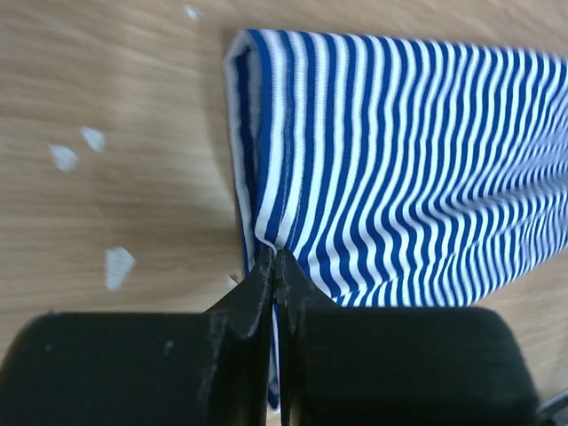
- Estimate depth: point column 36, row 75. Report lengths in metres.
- 0.098 metres
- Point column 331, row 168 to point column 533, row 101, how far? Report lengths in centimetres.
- 16.4 centimetres
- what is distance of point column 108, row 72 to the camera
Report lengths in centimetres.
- 10.6 centimetres
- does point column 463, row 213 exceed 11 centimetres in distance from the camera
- yes
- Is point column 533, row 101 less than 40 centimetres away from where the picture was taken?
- yes
